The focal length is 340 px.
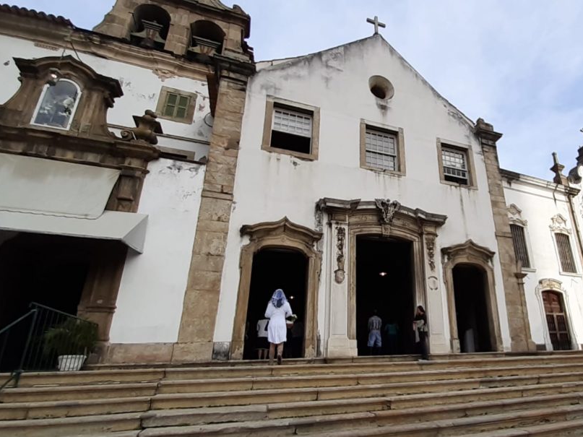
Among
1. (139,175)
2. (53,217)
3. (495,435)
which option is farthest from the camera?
(139,175)

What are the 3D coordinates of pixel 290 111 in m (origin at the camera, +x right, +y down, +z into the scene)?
(0.01, -3.27, 10.40)

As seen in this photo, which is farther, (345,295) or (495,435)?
(345,295)

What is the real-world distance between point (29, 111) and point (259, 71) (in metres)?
5.84

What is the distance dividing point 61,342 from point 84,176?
142 inches

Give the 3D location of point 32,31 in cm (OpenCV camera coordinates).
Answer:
(-895, -653, 1268)

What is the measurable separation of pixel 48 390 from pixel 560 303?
1717 cm

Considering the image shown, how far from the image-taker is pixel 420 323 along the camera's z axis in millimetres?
8441

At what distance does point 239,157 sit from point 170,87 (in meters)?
5.96

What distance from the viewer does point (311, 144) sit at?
32.9 ft

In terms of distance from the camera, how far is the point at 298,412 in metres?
4.54

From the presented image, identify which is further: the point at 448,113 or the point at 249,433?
the point at 448,113

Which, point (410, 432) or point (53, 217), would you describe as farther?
point (53, 217)

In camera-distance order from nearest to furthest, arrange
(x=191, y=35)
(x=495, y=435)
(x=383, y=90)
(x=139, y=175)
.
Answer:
(x=495, y=435)
(x=139, y=175)
(x=383, y=90)
(x=191, y=35)

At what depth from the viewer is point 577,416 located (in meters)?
4.72

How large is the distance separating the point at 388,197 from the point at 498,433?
266 inches

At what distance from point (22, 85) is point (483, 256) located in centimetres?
1321

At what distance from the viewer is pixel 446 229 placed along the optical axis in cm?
1002

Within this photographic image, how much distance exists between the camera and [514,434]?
4.01 meters

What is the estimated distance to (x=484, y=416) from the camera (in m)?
4.58

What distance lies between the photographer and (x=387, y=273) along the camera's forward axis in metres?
12.6

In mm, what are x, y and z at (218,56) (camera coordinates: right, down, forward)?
(-2033, -4596, 9844)

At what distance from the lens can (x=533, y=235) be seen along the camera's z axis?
46.6 ft
